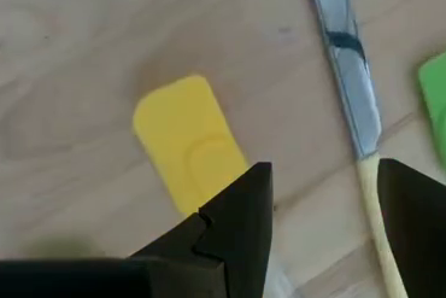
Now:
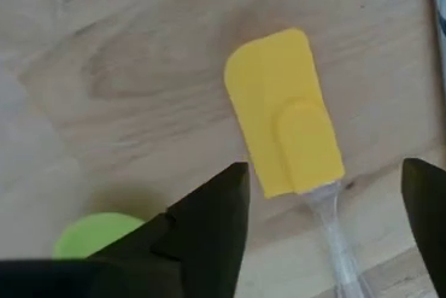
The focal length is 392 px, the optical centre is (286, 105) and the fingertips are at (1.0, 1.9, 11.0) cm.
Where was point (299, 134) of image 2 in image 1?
[212, 170]
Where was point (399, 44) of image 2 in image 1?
[297, 78]
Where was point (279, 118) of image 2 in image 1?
[190, 157]
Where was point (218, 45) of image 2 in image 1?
[124, 96]
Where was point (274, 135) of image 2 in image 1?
[188, 173]
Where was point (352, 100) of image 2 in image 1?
[262, 133]
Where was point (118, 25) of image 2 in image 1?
[24, 87]
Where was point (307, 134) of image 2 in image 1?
[221, 169]
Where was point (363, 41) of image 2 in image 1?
[263, 79]
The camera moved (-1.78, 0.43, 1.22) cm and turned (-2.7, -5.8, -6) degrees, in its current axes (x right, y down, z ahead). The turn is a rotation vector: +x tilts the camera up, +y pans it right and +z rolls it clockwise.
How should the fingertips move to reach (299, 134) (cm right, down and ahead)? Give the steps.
Same point in image 1: (212, 170)
Lens distortion: small
Corrected for the turn = (212, 170) rotated by (2.7, 5.8, 6) degrees = (247, 145)
Shift in x = 247 - 299 = -52 px
Pixels from centre = 247 - 286 = -39 px
Depth = (focal length · move right - pixels from centre · move ahead) / shift = (392 · (-1.78) - (-39) · 1.22) / (-52) = (-697.76 - (-47.58)) / (-52) = -650.18 / (-52) = 12.5 cm
Right of the camera = (x - centre x) · depth / focal length = (299 - 286) · 12.5 / 392 = 0.4 cm
Down from the camera = (y - centre y) · depth / focal length = (134 - 105) · 12.5 / 392 = 0.9 cm
Offset = (right, down, depth) - fingertips = (0.4, 0.9, 12.5) - (1.0, 1.9, 11.0) = (-0.6, -1.0, 1.5) cm
Between the fingers? no
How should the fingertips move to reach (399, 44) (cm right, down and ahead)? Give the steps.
Same point in image 1: (297, 78)
Lens distortion: small
Corrected for the turn = (297, 78) rotated by (2.7, 5.8, 6) degrees = (341, 62)
Shift in x = 341 - 399 = -58 px
Pixels from centre = 341 - 286 = 55 px
Depth = (focal length · move right - pixels from centre · move ahead) / shift = (392 · (-1.78) - 55 · 1.22) / (-58) = (-697.76 - 67.1) / (-58) = -764.86 / (-58) = 13.2 cm
Right of the camera = (x - centre x) · depth / focal length = (399 - 286) · 13.2 / 392 = 3.8 cm
Down from the camera = (y - centre y) · depth / focal length = (44 - 105) · 13.2 / 392 = -2.1 cm
Offset = (right, down, depth) - fingertips = (3.8, -2.1, 13.2) - (1.0, 1.9, 11.0) = (2.8, -4.0, 2.2) cm
Between the fingers? no
